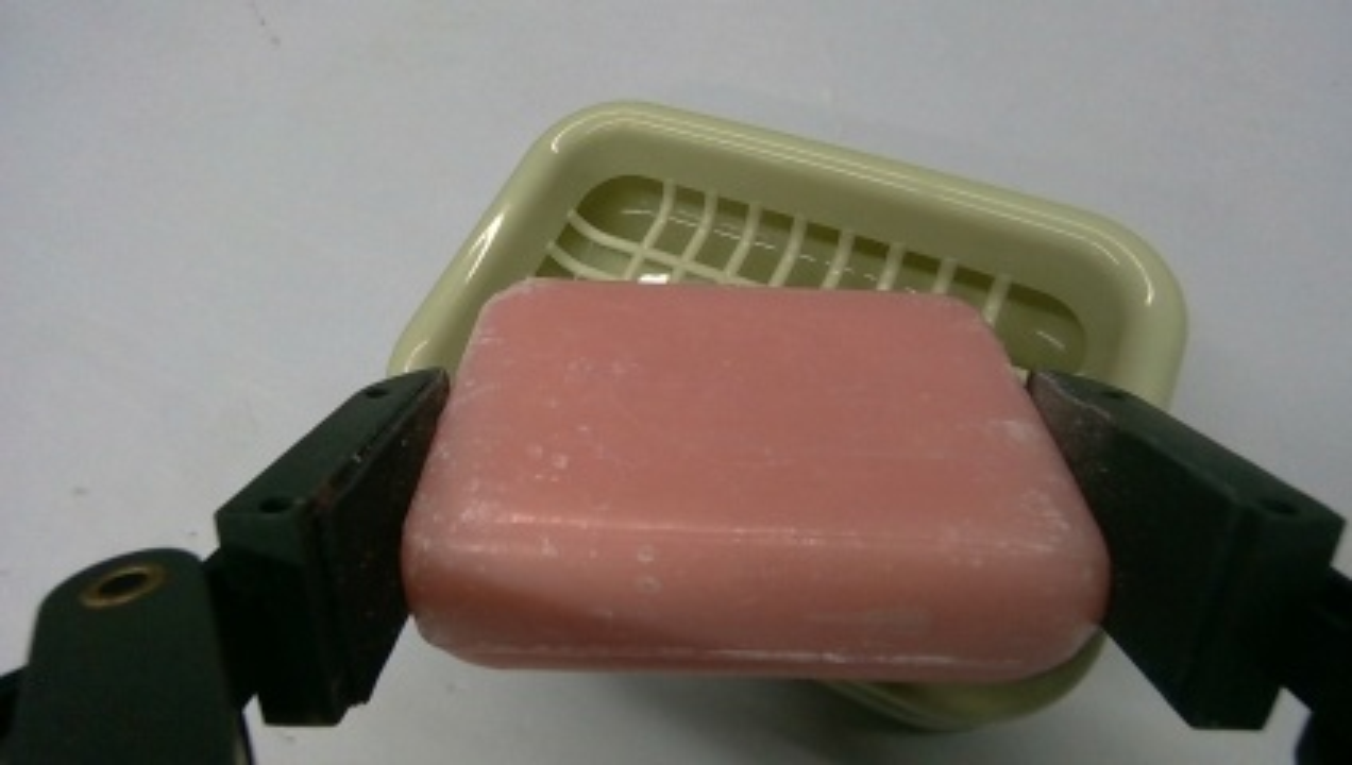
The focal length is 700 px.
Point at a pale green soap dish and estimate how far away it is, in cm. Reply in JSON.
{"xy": [655, 196], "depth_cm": 14.9}
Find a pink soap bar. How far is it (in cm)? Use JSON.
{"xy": [747, 486], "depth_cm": 7.0}
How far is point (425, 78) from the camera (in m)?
0.206
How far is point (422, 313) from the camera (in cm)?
12.8
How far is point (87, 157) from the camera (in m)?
0.219
